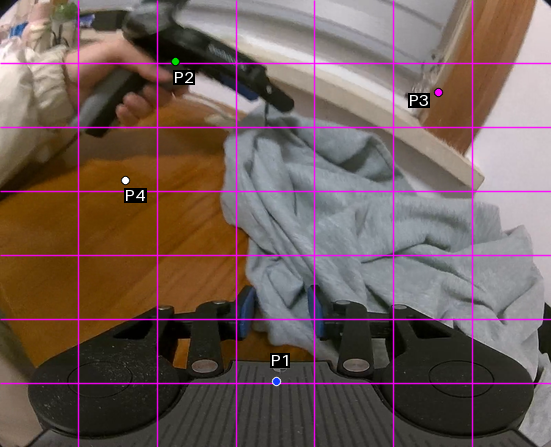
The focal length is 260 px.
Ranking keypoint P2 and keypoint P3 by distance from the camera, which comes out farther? Keypoint P3
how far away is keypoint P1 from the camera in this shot 2.1 inches
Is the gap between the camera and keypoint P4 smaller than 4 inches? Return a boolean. False
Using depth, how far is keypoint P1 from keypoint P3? 14.9 inches
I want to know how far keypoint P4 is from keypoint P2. 4.6 inches
